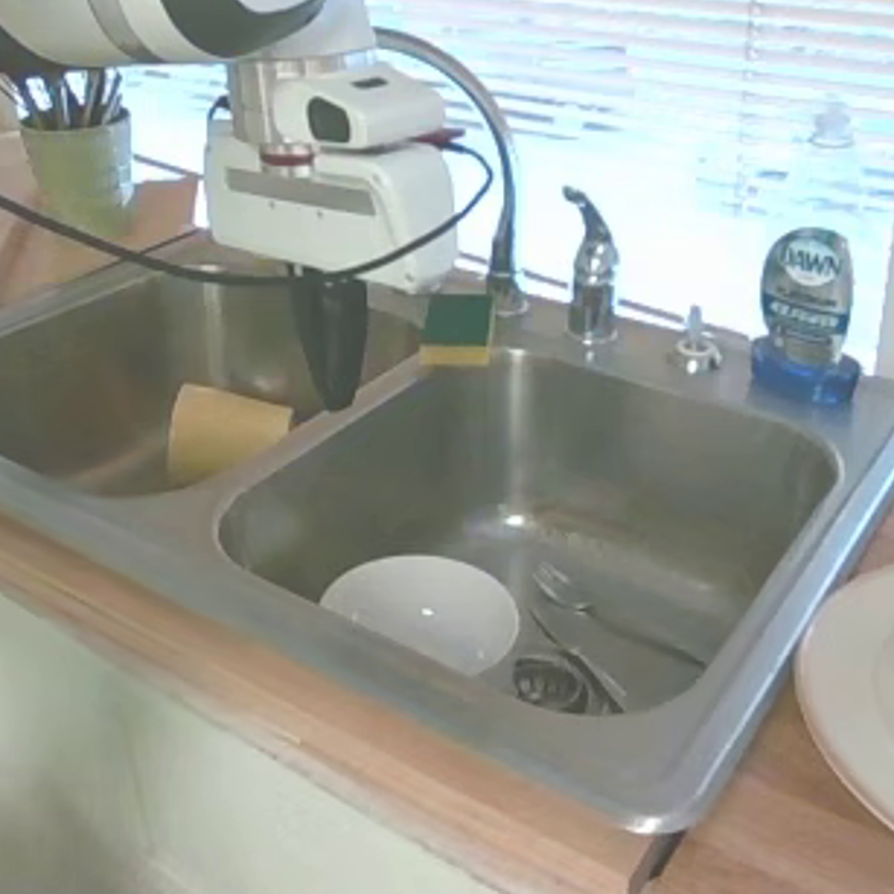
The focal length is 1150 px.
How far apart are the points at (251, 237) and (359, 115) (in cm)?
15.6
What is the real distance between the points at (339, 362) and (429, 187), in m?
0.143
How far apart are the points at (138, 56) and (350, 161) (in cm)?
11.9
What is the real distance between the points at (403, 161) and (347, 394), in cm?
17.7
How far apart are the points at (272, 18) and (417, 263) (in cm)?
14.8
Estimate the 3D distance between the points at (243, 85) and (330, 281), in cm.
12.5
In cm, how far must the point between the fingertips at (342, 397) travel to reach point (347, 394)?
1.0
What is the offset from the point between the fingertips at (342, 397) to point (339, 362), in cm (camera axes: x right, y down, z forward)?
0.1, -2.3, -2.5
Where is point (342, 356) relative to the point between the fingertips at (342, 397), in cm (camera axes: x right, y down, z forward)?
0.3, -2.7, -2.5
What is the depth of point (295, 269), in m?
0.708
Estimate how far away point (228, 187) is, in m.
0.723
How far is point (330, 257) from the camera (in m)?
0.667
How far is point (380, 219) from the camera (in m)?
0.625
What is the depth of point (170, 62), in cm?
56.8
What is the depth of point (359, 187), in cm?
63.4
